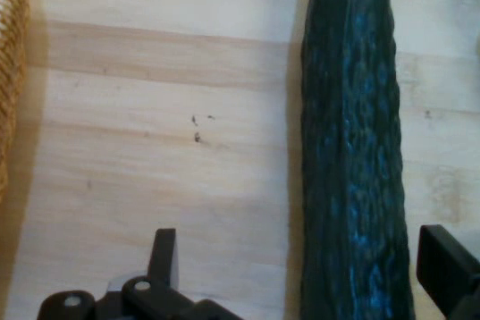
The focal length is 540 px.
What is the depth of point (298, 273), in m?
0.215
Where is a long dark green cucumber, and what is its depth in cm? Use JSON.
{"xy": [356, 284], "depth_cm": 17.7}
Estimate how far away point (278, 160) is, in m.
0.229
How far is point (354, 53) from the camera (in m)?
0.199
